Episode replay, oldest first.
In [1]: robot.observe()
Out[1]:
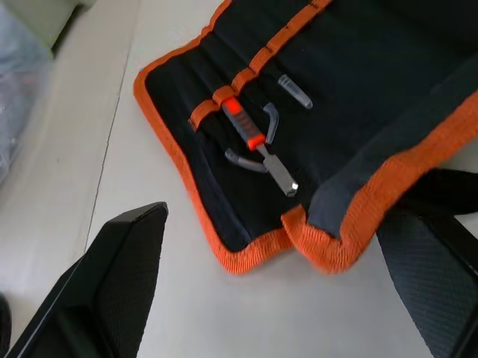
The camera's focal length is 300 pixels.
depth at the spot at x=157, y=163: 18 cm
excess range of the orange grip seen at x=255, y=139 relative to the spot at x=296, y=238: 4 cm
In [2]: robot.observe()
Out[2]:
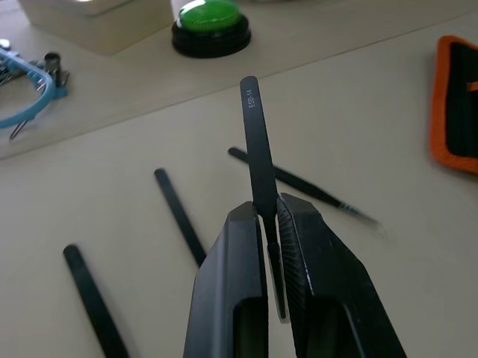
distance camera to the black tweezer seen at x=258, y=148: 11 cm
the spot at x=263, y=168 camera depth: 10 cm
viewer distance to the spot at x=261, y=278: 6 cm
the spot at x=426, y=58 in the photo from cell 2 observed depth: 28 cm
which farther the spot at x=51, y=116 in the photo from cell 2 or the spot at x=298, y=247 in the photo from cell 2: The spot at x=51, y=116 in the photo from cell 2
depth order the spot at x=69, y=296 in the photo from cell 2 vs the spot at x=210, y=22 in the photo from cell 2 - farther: The spot at x=210, y=22 in the photo from cell 2
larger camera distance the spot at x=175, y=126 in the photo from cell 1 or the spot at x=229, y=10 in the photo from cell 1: The spot at x=229, y=10 in the photo from cell 1
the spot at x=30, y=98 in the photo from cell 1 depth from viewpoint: 28 cm
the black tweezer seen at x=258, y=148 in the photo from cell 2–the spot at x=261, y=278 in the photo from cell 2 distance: 6 cm
